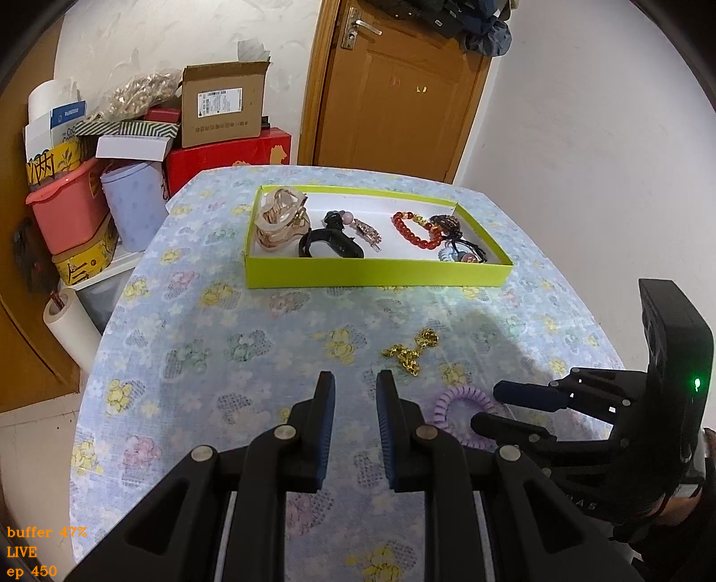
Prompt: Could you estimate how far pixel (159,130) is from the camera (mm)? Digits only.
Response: 461

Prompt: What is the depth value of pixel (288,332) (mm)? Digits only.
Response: 200

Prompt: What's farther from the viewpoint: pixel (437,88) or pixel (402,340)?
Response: pixel (437,88)

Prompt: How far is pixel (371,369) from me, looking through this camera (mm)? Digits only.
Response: 191

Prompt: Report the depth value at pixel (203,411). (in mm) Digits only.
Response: 145

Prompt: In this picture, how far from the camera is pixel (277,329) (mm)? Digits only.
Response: 200

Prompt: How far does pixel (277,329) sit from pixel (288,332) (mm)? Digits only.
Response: 8

